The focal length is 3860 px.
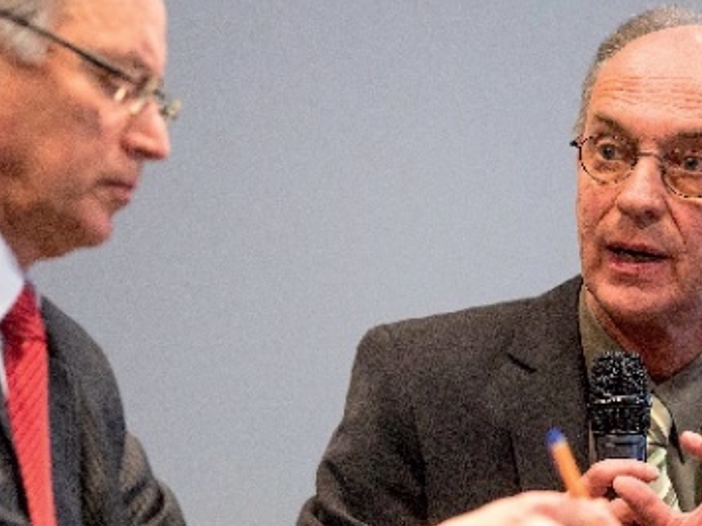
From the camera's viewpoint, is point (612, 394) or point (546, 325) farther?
point (546, 325)

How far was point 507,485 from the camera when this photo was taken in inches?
229

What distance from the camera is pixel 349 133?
22.6 ft

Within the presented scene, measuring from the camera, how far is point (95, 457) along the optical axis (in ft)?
14.9

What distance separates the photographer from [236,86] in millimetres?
6831

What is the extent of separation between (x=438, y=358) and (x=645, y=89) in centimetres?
53

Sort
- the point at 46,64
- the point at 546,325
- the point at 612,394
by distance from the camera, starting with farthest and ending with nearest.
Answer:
1. the point at 546,325
2. the point at 612,394
3. the point at 46,64

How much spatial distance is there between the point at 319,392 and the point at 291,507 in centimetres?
22

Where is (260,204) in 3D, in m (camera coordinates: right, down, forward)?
(-0.16, -0.10, 6.81)

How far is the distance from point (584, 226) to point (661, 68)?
30cm

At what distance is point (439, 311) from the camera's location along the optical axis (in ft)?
22.7

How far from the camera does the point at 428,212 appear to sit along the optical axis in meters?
6.95

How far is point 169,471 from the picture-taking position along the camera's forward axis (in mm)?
6676

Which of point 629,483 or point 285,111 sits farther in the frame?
point 285,111

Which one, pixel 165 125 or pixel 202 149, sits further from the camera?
pixel 202 149

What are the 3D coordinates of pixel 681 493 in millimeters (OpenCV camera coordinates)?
(503, 351, 5885)

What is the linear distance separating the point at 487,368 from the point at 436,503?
0.31 meters

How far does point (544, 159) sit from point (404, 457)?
1.27 m

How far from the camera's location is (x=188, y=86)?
6788 mm

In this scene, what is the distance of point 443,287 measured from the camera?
22.7 ft

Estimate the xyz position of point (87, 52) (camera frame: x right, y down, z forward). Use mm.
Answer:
(-283, -226, 4150)

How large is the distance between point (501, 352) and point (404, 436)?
0.28m

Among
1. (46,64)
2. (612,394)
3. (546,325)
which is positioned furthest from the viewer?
(546,325)
